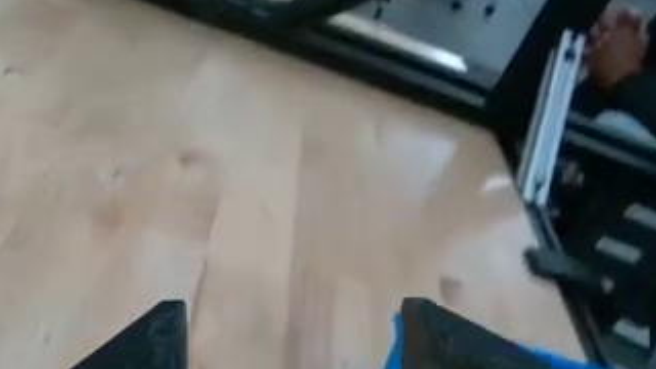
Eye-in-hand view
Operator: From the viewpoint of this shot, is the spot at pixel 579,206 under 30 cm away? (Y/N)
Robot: N
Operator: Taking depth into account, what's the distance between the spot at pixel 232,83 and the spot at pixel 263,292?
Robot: ~21.9 cm
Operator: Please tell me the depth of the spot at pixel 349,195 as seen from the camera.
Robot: I'd say 44.1 cm.
